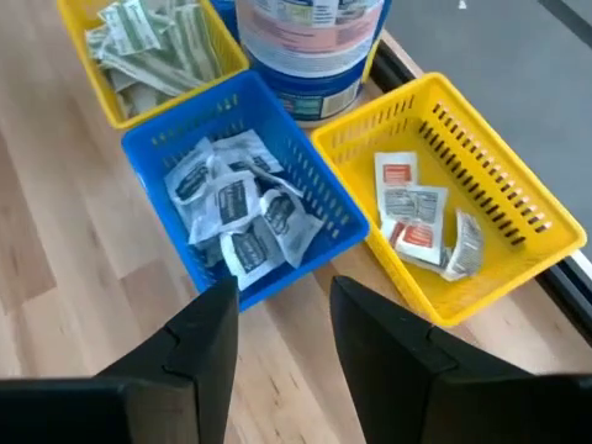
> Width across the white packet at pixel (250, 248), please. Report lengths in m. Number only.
0.039
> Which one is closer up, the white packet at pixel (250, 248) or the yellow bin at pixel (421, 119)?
white packet
